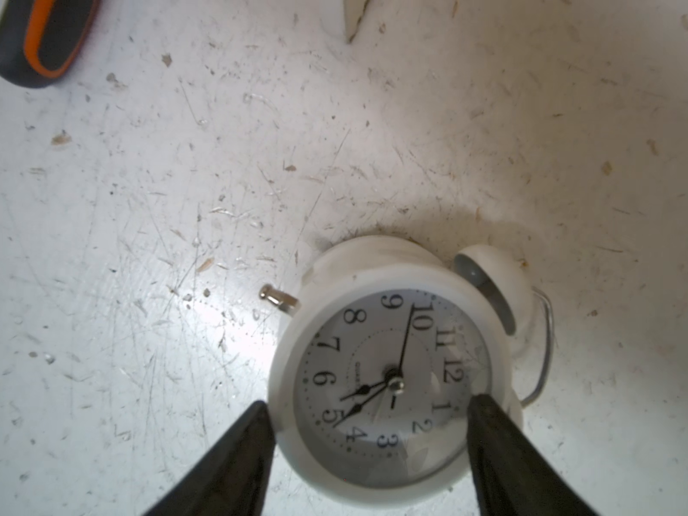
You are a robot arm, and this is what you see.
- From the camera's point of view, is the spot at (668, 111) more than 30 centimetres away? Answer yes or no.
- no
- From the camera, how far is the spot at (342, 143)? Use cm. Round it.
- About 13 centimetres.
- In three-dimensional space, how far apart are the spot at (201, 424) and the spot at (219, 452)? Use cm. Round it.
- Roughly 8 centimetres in a straight line.
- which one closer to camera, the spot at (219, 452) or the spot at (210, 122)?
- The spot at (219, 452).
